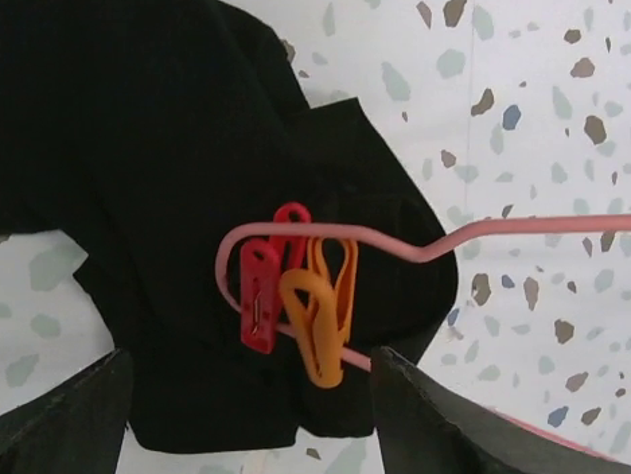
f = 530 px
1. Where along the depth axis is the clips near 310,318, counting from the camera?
0.169 metres
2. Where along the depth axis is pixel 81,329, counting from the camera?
0.211 metres
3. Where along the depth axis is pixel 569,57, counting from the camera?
0.330 metres
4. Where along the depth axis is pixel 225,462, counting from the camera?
0.242 metres
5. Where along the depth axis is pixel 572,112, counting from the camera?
0.334 metres
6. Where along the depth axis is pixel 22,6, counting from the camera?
0.190 metres
